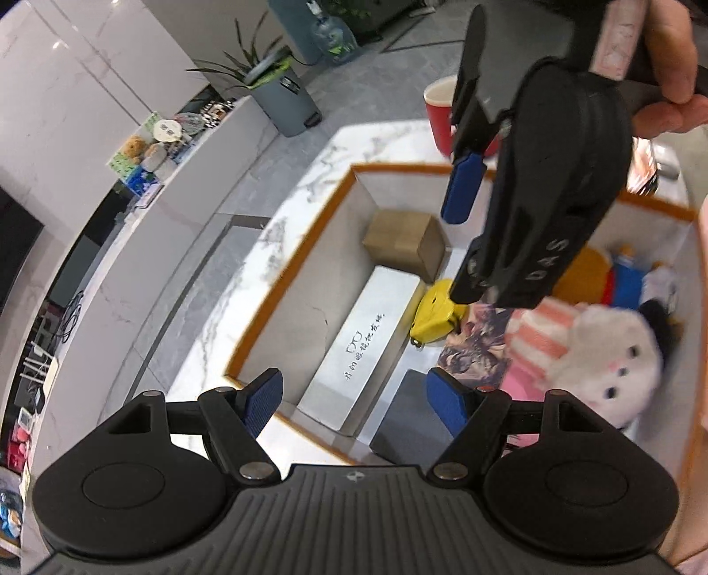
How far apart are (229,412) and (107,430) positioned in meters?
0.04

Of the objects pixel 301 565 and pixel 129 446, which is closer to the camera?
pixel 301 565

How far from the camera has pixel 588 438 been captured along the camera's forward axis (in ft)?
0.20

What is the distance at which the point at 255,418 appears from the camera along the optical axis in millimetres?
110

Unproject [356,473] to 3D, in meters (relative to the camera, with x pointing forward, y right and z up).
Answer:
(0.062, 0.000, -0.035)

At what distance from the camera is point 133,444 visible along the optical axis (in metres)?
0.06

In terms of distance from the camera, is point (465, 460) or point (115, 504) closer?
point (115, 504)

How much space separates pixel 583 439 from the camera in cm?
6.3

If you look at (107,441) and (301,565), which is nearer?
(301,565)

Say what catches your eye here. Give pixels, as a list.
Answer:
- grey bin (283, 99)
- red mug (440, 116)
- yellow tape measure (436, 314)
- orange-rimmed white box (283, 282)
- long silver box (367, 340)
- white plush toy (606, 349)

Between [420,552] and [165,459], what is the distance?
5.6cm

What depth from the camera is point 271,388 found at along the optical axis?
127 mm

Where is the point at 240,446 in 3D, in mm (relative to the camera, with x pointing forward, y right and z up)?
(71, -28, -34)

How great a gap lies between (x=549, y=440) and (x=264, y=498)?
0.217ft

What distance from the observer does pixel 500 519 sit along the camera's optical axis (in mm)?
46

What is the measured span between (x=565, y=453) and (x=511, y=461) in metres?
0.01

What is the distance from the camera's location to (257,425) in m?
0.11

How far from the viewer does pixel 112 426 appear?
6.8cm
